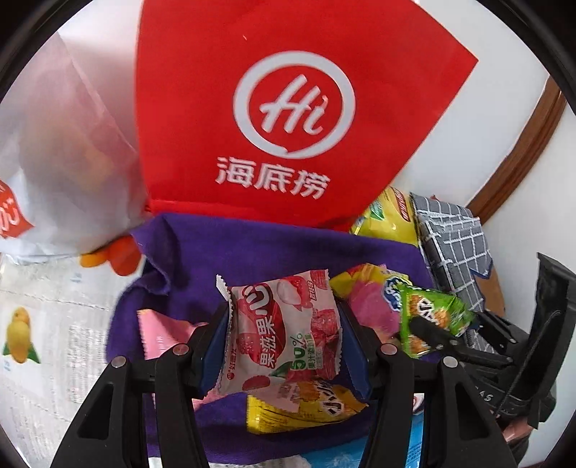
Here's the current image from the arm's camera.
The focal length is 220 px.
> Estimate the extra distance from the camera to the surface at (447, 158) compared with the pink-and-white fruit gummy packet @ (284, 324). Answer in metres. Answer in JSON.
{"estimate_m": 0.216}
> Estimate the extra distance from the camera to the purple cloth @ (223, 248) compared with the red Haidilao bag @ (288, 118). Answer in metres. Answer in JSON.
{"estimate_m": 0.083}
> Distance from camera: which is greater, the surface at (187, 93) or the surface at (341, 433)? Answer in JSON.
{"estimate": "surface at (341, 433)"}
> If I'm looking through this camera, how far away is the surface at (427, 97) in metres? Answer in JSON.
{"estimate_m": 0.112}
